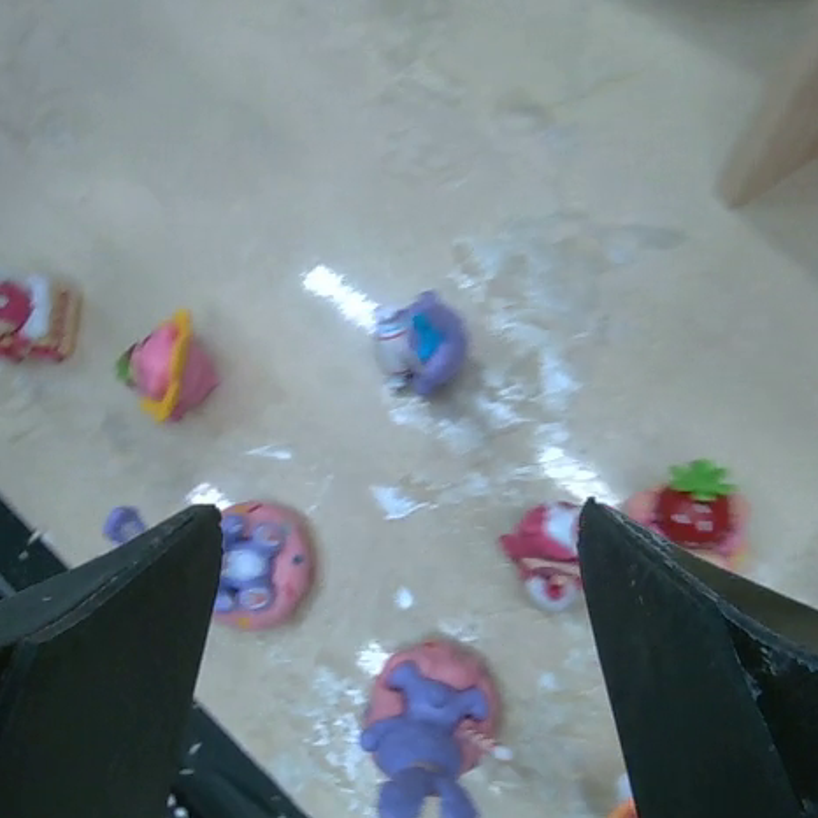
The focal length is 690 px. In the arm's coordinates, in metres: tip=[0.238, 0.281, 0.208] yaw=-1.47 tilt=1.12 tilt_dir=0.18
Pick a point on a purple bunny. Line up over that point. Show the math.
Purple bunny: pixel (415, 745)
Where the gripper would land: (468, 560)
Gap right in the picture ~ -0.020 m
Gap up in the picture ~ -0.076 m
Picture right, in the arm's axes = (cos(yaw), sin(yaw)) = (cos(-1.47), sin(-1.47)) = (0.101, -0.995)
Picture up, in the arm's axes = (-sin(yaw), cos(yaw)) = (0.995, 0.101)
Move = gap right * picture right + gap up * picture up = -0.020 * (0.101, -0.995) + (-0.076) * (0.995, 0.101) = (-0.078, 0.012) m
Target = tip + move = (0.238, 0.281) + (-0.078, 0.012) = (0.160, 0.293) m
Length of the move = sqrt((-0.078)**2 + 0.012**2) = 0.079 m
Lined up before moving (within 0.02 m)? 0.079 >= 0.02, so no
